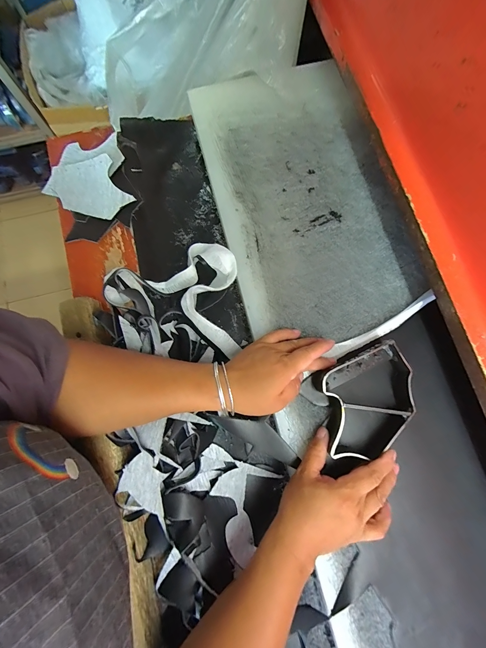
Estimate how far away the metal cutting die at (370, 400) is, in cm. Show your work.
Edge pixels: (391, 340), (328, 475)
Real span ≈ 18.5 cm
Span in pixels = √((391 - 328)² + (475 - 340)²) = 149 px
Focal length ≈ 270 px
Distance = focal length · real span / span in pixels = 270 · 18.5 / 149 = 33.5 cm
